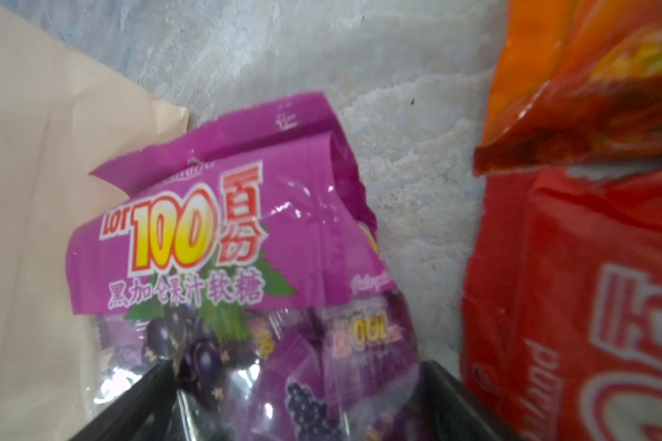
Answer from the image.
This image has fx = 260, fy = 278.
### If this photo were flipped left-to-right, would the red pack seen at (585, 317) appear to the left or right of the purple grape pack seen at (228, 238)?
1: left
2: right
1

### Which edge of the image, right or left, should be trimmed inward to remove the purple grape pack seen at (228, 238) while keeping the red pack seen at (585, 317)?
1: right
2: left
2

